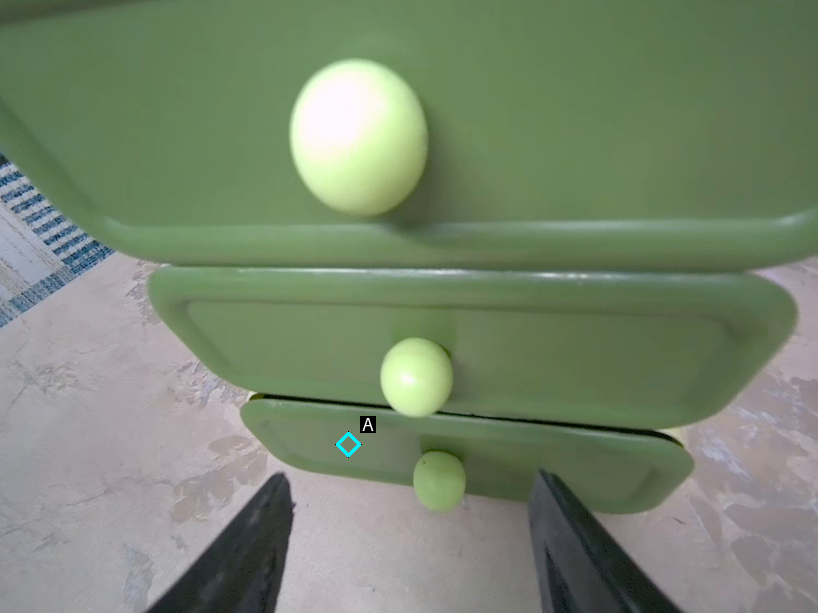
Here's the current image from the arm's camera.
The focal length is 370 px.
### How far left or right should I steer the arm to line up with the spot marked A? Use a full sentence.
To be in line with the spot marked A, the fingertips should slide 32 millimeters left.

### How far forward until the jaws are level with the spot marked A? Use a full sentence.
Along the tool axis, the spot marked A sits beyond the tool tip by 68 millimeters.

